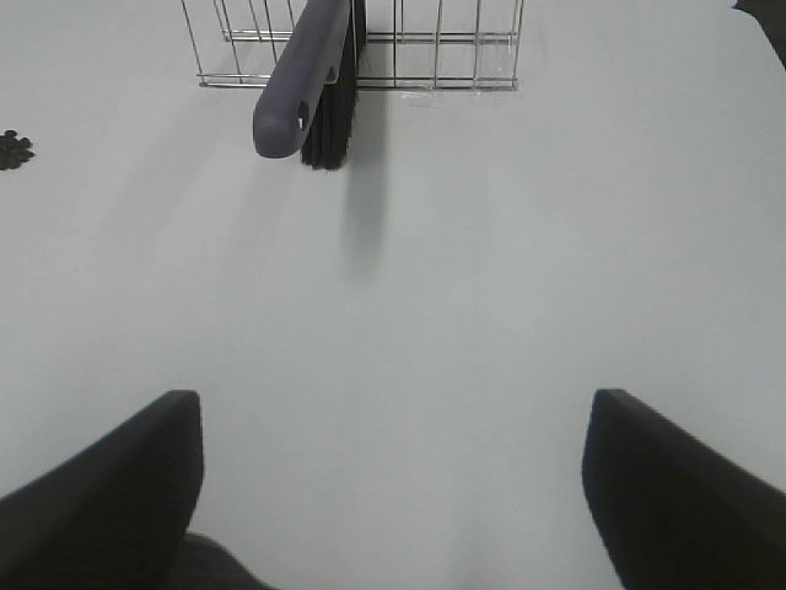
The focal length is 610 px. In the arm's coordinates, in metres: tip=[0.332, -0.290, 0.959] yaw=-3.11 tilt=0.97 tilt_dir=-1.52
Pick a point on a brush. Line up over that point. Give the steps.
Brush: at (307, 75)
Spot straight below the gripper: below the picture
Error right in the picture ≈ -0.050 m
Error up in the picture ≈ 0.266 m
Picture right, in the arm's axes = (cos(yaw), sin(yaw)) = (cos(-3.11), sin(-3.11)) = (-1.000, -0.032)
Picture up, in the arm's axes = (-sin(yaw), cos(yaw)) = (0.032, -1.000)
Move = error right * picture right + error up * picture up = -0.050 * (-1.000, -0.032) + 0.266 * (0.032, -1.000) = (0.059, -0.264) m
New position = tip + move = (0.332, -0.290) + (0.059, -0.264) = (0.391, -0.554) m
Length of the move = sqrt(0.059^2 + (-0.264)^2) = 0.271 m
Lined up before moving (within 0.02 m)? 0.271 >= 0.02, so no
